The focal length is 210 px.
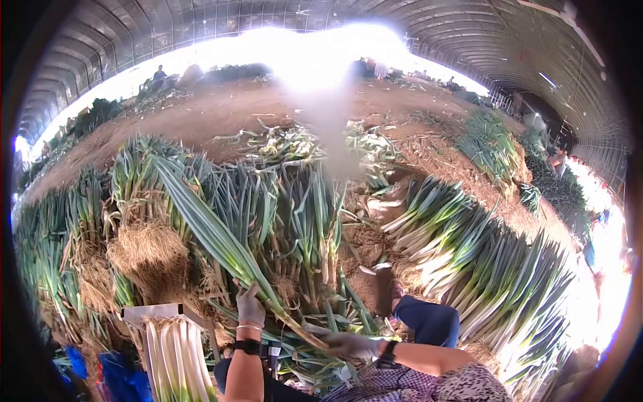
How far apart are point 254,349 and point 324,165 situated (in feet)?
4.50

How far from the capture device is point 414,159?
203.1cm

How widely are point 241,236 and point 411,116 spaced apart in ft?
12.50

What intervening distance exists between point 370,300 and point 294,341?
426 mm

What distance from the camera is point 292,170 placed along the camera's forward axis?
4.815ft

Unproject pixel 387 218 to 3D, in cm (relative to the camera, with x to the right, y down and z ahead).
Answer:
(39.7, 9.5, 130.1)

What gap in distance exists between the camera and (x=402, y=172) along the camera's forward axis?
1.75 meters

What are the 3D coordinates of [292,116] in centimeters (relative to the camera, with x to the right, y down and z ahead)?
(-45.8, -116.1, 254.8)

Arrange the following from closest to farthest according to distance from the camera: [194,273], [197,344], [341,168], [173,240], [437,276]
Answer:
[197,344], [173,240], [194,273], [437,276], [341,168]

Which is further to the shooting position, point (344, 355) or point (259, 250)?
point (259, 250)

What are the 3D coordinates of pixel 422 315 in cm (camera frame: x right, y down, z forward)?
(32.3, 37.7, 56.4)

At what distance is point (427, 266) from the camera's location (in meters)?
0.96

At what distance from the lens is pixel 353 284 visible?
95.7 cm

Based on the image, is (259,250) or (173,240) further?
(259,250)

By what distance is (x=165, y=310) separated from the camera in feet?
1.56

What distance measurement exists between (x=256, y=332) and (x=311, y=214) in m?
0.80

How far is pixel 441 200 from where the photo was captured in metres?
1.36

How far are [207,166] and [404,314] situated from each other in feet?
4.68

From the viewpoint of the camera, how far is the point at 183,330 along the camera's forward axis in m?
0.47

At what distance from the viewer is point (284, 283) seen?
80.1 centimetres

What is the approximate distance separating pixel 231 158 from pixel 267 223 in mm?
928

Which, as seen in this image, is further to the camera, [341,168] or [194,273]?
[341,168]

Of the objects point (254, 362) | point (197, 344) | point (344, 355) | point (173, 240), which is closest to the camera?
point (254, 362)
